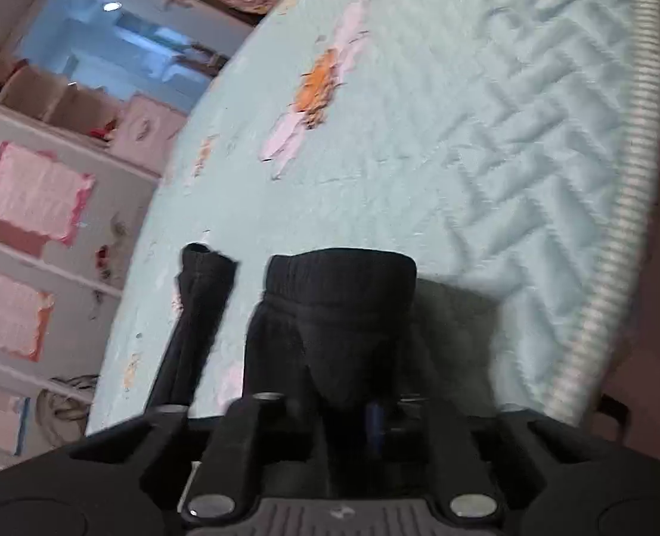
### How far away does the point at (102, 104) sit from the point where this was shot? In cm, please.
230.7 cm

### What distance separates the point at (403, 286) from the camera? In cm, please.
12.8 cm

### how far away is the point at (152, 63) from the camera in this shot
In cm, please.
252.8 cm

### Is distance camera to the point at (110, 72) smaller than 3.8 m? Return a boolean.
true

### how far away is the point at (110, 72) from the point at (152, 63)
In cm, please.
28.7 cm

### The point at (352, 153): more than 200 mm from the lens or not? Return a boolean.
true

